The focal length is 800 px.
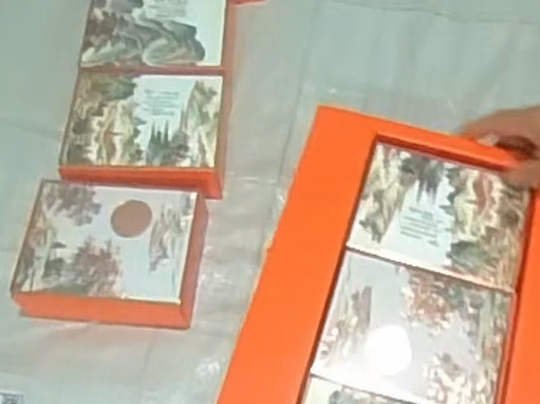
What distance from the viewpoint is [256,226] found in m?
0.67

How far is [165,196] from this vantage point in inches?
24.78

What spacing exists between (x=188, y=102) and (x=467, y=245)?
252 mm

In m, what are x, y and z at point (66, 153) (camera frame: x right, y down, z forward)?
(-0.162, -0.040, 0.648)

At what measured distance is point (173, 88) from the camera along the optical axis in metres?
0.67

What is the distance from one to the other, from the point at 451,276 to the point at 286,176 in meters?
0.17

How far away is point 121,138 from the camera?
653 mm

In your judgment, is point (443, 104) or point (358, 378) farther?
point (443, 104)

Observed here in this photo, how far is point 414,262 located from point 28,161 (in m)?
0.34

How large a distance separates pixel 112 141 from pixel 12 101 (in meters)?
0.14

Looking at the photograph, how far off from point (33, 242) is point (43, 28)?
0.794 feet

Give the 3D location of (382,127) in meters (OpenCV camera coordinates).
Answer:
(0.092, -0.061, 0.647)

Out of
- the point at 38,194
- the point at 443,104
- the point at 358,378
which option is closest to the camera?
the point at 358,378

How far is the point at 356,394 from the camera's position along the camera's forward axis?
554 mm

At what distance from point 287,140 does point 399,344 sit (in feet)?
0.71

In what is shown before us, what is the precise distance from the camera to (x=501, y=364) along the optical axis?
0.56m

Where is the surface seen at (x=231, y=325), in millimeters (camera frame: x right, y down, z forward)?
(-29, 94, 632)

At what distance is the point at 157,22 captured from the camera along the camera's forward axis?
2.307 feet

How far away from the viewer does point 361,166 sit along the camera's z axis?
0.64 metres

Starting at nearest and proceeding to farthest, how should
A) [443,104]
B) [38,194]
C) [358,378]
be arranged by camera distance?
[358,378], [38,194], [443,104]

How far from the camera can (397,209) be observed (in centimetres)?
61.7
